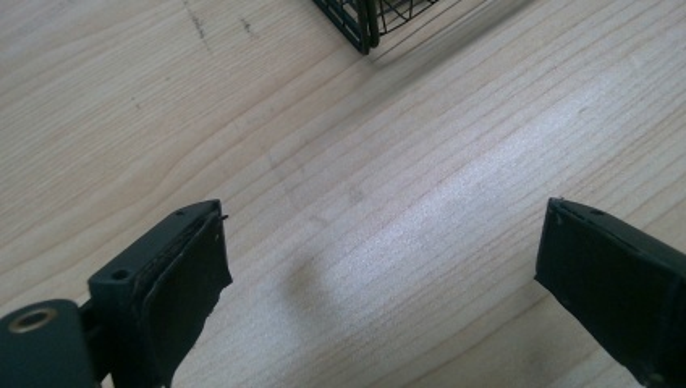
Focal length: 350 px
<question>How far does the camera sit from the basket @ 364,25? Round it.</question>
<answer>Approximately 5 inches</answer>
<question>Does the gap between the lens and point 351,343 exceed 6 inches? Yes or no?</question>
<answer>No</answer>
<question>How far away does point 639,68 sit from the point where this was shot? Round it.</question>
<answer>Approximately 5 inches</answer>
